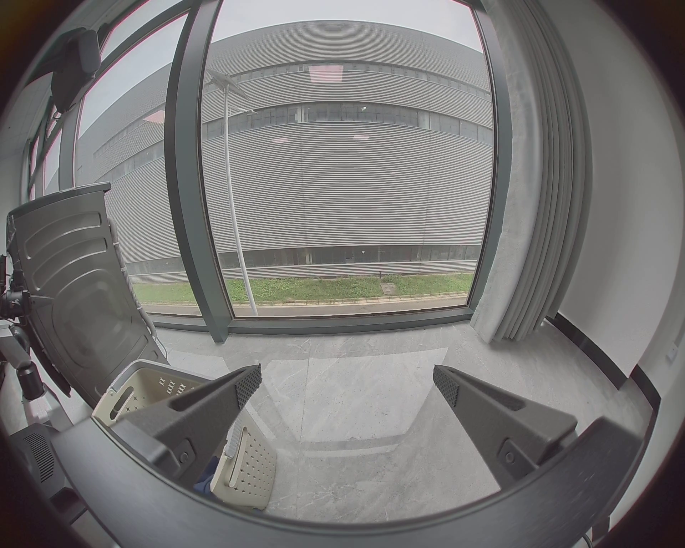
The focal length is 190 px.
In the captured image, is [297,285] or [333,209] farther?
[297,285]

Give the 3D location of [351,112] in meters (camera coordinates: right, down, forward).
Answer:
(0.037, -0.662, 0.610)

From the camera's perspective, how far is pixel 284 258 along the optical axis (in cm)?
85.2

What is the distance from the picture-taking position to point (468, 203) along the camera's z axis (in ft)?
2.618

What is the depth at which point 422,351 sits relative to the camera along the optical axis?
0.803 metres

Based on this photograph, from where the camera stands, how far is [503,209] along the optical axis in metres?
0.723

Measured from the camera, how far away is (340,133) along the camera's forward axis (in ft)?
2.123

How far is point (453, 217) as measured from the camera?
0.824 metres

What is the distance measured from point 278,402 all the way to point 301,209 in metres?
0.781

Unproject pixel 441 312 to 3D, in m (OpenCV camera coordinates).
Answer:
(0.588, 0.228, 1.010)

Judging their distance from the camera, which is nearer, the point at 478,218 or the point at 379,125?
the point at 379,125

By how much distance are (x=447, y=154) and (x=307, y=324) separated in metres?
1.088

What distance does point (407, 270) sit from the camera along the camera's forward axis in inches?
36.41

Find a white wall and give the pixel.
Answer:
(628,236)

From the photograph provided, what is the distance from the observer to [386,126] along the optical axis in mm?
642

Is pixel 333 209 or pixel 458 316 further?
pixel 458 316

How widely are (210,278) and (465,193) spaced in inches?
51.69

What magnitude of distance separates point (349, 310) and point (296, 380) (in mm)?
453
